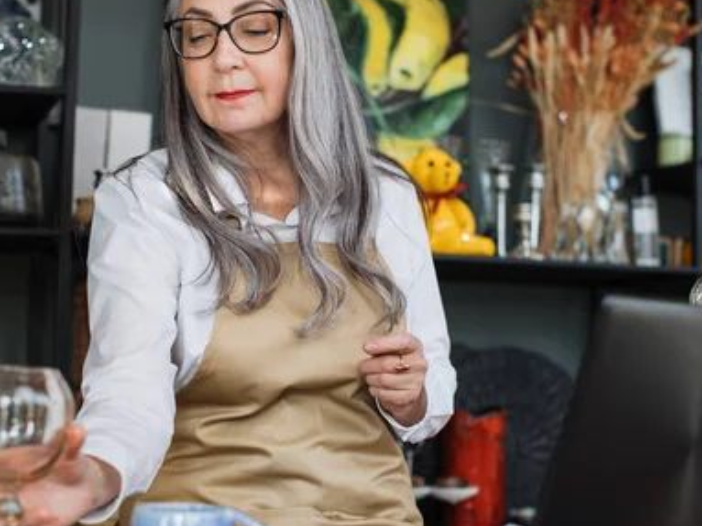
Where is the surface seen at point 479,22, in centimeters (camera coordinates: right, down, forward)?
(35, -65, 411)

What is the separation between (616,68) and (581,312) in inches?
28.2

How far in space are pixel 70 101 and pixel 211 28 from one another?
113 centimetres

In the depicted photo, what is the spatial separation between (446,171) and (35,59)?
1.00m

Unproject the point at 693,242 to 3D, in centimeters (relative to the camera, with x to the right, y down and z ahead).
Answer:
(90, -5, 395)

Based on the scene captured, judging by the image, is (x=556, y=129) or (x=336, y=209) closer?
(x=336, y=209)

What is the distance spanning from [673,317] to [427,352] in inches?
44.0

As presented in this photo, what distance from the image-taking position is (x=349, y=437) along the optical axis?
2058 millimetres

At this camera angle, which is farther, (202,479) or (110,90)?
(110,90)

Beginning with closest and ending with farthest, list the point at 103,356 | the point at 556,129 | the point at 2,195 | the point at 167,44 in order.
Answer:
the point at 103,356, the point at 167,44, the point at 2,195, the point at 556,129

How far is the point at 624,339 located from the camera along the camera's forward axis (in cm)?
109

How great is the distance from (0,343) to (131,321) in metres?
1.68

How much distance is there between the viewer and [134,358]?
1770 millimetres

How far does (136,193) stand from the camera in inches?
81.2

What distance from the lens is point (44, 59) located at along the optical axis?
3.22 m

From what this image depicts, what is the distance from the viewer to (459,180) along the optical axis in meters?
3.86

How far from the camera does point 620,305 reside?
1.08m

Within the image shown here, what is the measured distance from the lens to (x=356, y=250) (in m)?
2.17

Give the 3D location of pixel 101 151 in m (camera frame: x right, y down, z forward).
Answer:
(-0.58, -0.26, 3.49)

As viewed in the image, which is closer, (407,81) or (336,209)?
(336,209)

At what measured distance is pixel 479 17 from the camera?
13.5ft

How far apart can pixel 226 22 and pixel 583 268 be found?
182 centimetres

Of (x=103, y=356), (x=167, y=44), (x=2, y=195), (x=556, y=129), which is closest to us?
(x=103, y=356)
